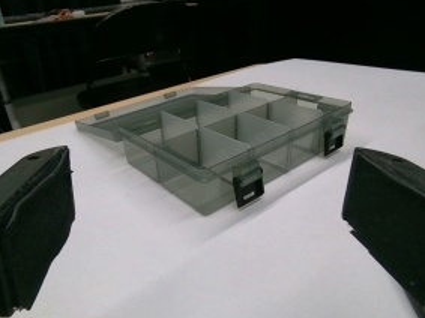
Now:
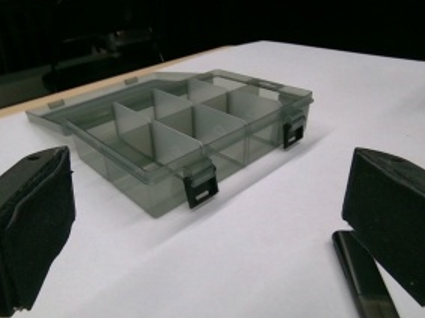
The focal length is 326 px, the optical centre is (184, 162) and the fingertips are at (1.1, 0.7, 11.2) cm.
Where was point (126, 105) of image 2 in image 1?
[174, 114]
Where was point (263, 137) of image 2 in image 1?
[303, 145]
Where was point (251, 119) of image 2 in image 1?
[294, 126]
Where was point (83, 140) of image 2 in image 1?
[136, 144]
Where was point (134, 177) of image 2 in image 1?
[188, 177]
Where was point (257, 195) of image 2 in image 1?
[301, 197]
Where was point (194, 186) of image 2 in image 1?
[243, 186]
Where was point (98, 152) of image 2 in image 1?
[150, 155]
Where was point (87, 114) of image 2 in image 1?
[134, 123]
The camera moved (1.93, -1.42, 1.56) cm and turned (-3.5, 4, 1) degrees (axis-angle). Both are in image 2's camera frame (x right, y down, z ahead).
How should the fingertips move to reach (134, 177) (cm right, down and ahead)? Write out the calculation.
In image 1: (188, 177)
Lens distortion: small
Corrected for the turn = (188, 177) rotated by (3.5, -4, -1) degrees = (165, 157)
Disparity in x = 165 - 134 = 31 px
Pixels from centre = 165 - 184 = -19 px
Depth = (focal length * move right - pixels from centre * move ahead) / disparity = (326 * 1.93 - (-19) * 1.56) / 31 = (629.18 - (-29.64)) / 31 = 658.82 / 31 = 21.3 cm
Right of the camera = (x - centre x) * depth / focal length = (134 - 184) * 21.3 / 326 = -3.3 cm
Down from the camera = (y - centre y) * depth / focal length = (177 - 162) * 21.3 / 326 = 1.0 cm
From the fingertips = (right, down, depth) - fingertips = (-3.3, 1.0, 21.3) - (1.1, 0.7, 11.2) = (-4.4, 0.3, 10.1) cm
Is that point where the fingertips would close? no
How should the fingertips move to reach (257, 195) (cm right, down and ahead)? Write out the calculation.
In image 1: (301, 197)
Lens distortion: small
Corrected for the turn = (301, 197) rotated by (3.5, -4, -1) degrees = (276, 175)
Disparity in y = 175 - 195 = -20 px
Pixels from centre = 175 - 162 = 13 px
Depth = (focal length * move down - pixels from centre * move ahead) / disparity = (326 * (-1.42) - 13 * 1.56) / (-20) = (-462.92 - 20.28) / (-20) = -483.2 / (-20) = 24.2 cm
Right of the camera = (x - centre x) * depth / focal length = (257 - 184) * 24.2 / 326 = 5.4 cm
Down from the camera = (y - centre y) * depth / focal length = (195 - 162) * 24.2 / 326 = 2.4 cm
From the fingertips = (right, down, depth) - fingertips = (5.4, 2.4, 24.2) - (1.1, 0.7, 11.2) = (4.3, 1.7, 13.0) cm
Is that point where the fingertips would close? no
